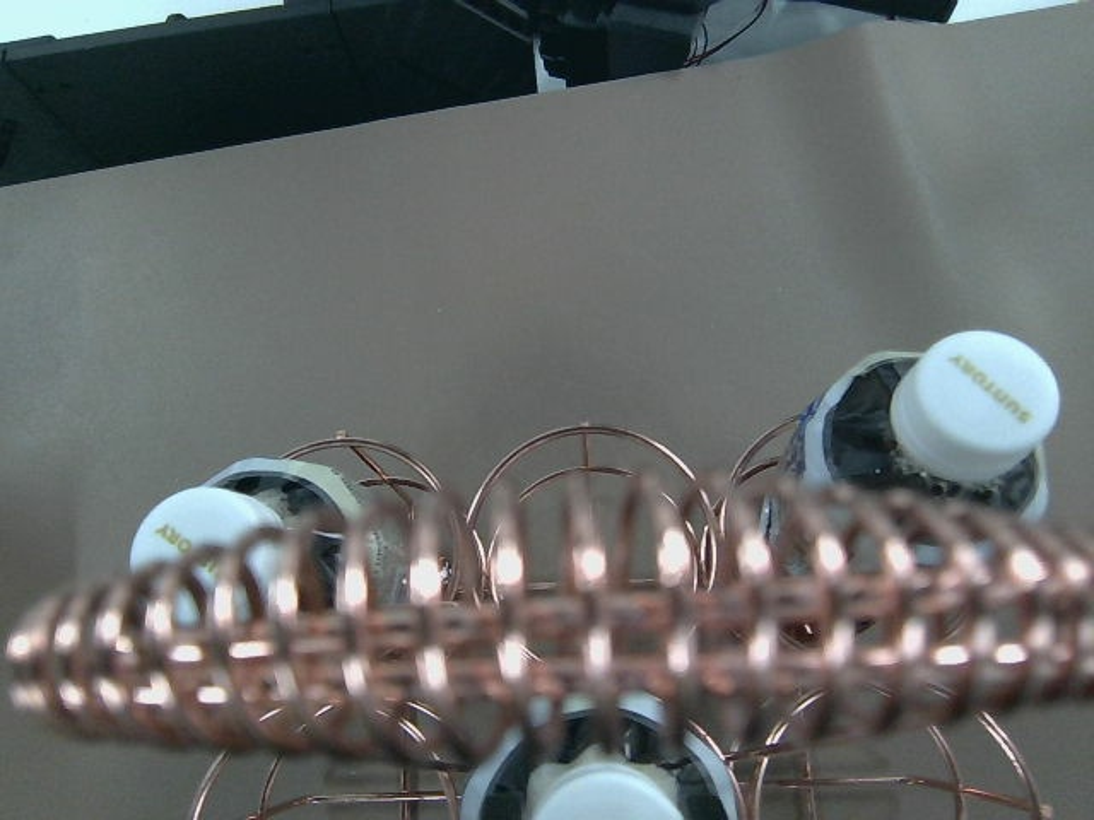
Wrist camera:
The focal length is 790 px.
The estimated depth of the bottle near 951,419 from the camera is 17.5 centimeters.
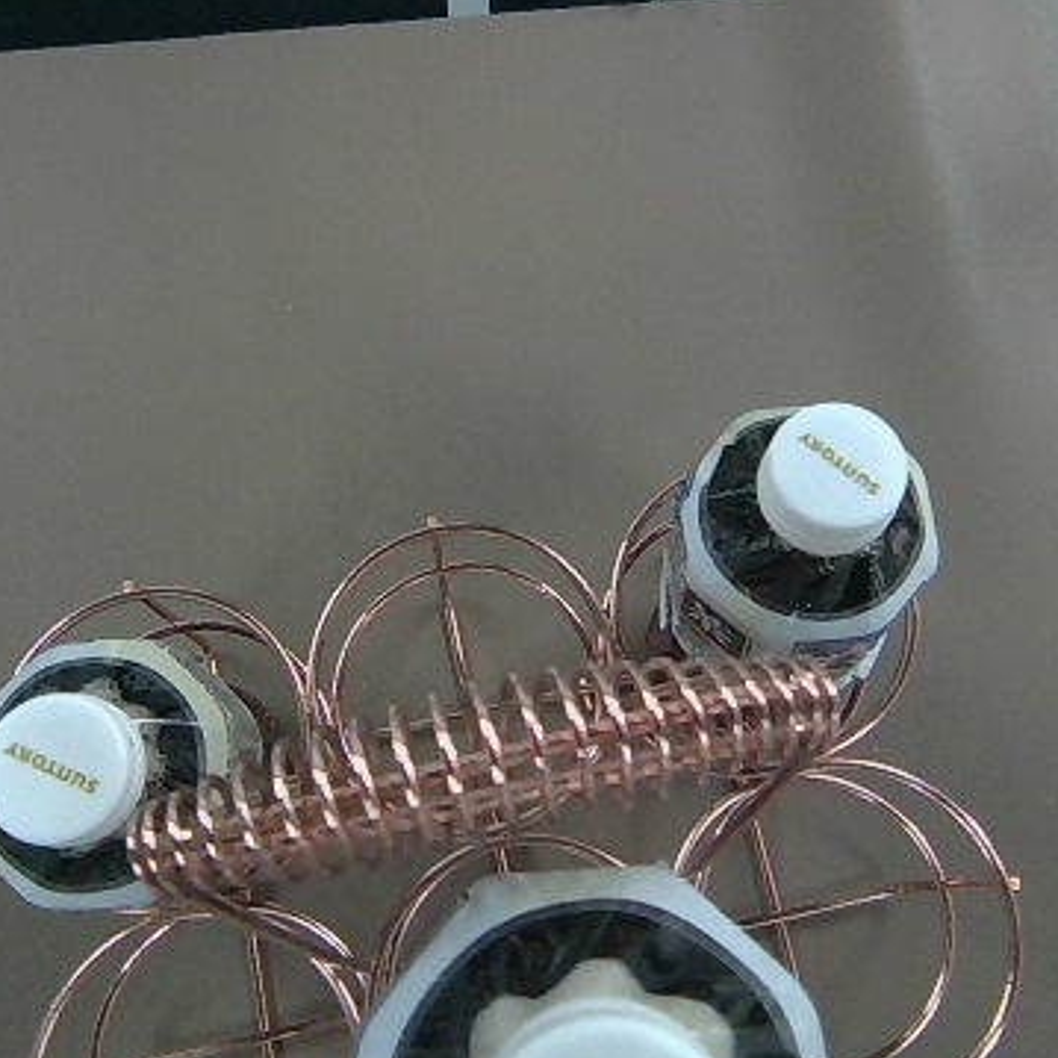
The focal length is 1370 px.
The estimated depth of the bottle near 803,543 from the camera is 29.8 centimeters.
